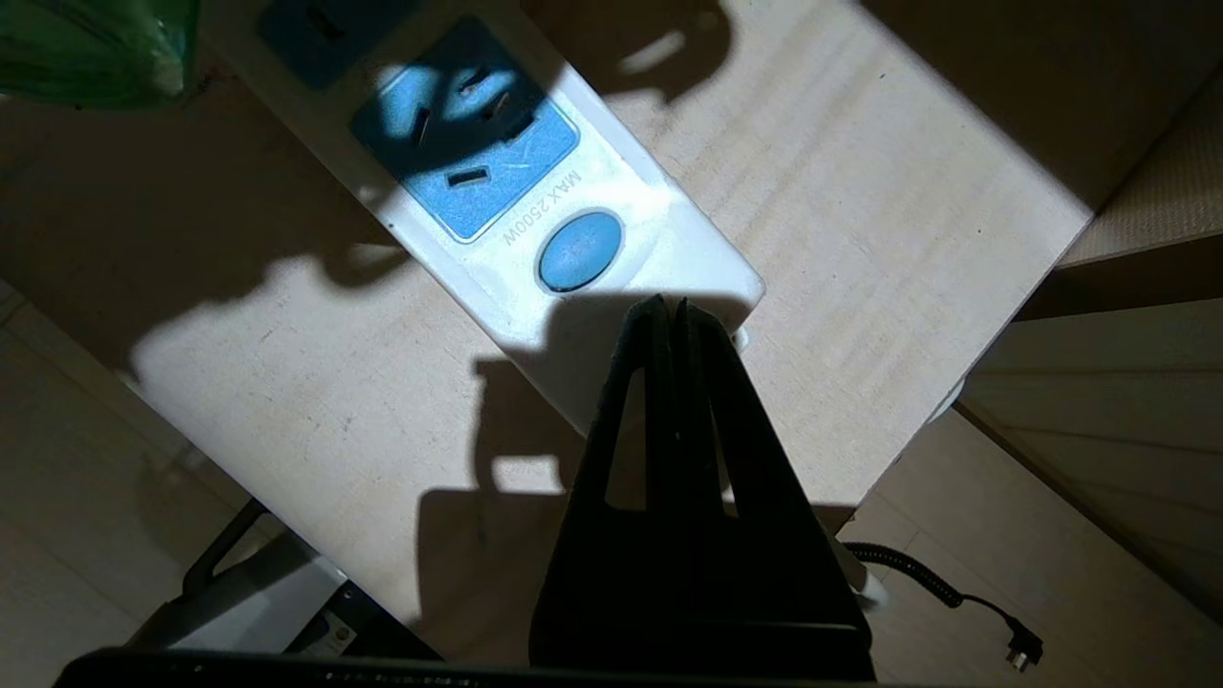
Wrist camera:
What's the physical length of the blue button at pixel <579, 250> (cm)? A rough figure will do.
About 2 cm, I think.
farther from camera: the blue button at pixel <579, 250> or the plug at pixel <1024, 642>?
The plug lies farther out.
